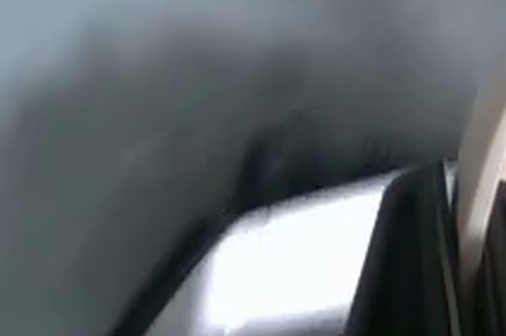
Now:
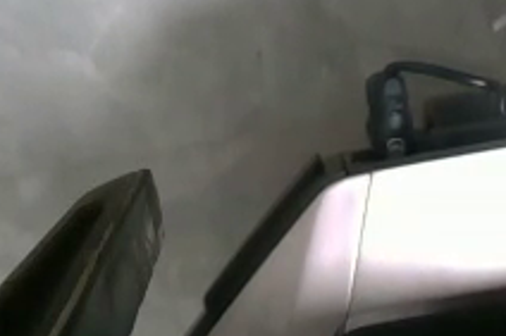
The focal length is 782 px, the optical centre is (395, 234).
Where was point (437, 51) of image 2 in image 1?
[271, 121]
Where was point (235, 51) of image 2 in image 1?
[81, 127]
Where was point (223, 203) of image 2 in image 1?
[73, 274]
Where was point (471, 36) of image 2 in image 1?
[299, 108]
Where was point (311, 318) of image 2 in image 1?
out of view
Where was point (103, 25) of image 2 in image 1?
out of view
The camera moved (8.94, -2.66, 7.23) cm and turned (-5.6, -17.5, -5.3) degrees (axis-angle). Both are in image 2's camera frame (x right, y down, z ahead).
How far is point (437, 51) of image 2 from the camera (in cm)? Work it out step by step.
In image 1: (271, 121)
Lens distortion: small
Without the rotation = (271, 121) rotated by (5.6, 17.5, 5.3) degrees = (526, 41)
Shift in x = 526 - 437 = 89 px
Pixels from centre = 526 - 395 = 131 px
Depth = (focal length * move right - pixels from centre * move ahead) / shift = (782 * 8.94 - 131 * 7.23) / 89 = (6991.08 - 947.13) / 89 = 6043.95 / 89 = 67.9 cm
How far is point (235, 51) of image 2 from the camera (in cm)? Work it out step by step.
In image 1: (81, 127)
Lens distortion: small
Without the rotation = (81, 127) rotated by (5.6, 17.5, 5.3) degrees = (346, 41)
Shift in x = 346 - 235 = 111 px
Pixels from centre = 346 - 395 = -49 px
Depth = (focal length * move right - pixels from centre * move ahead) / shift = (782 * 8.94 - (-49) * 7.23) / 111 = (6991.08 - (-354.27)) / 111 = 7345.35 / 111 = 66.2 cm
